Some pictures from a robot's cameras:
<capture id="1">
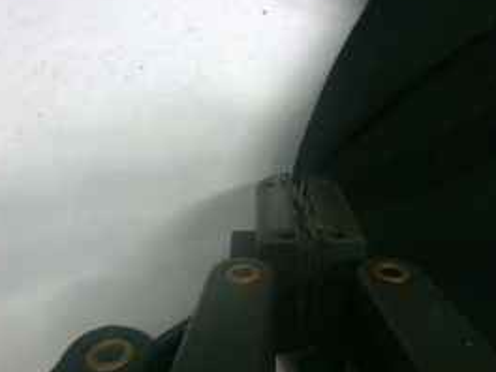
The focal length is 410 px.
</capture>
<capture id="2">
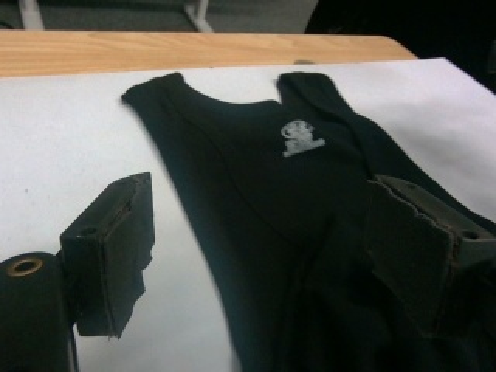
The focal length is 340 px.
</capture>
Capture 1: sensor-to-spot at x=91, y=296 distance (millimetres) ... 104
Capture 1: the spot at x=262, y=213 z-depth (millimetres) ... 87
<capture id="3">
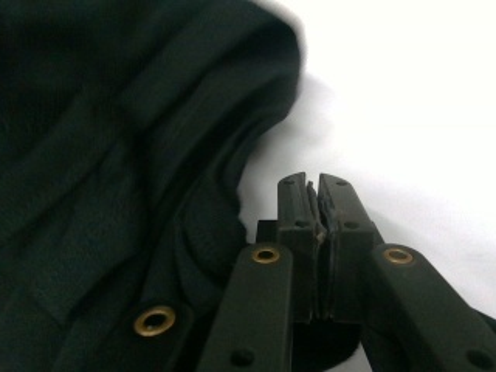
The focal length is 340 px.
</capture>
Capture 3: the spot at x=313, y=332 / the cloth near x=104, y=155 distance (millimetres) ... 82
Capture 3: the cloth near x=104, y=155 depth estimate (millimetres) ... 111
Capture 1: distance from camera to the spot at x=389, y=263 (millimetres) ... 77
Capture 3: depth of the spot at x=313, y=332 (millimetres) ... 84
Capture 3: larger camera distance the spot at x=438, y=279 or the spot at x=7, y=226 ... spot at x=7, y=226
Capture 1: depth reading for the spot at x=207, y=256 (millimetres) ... 111
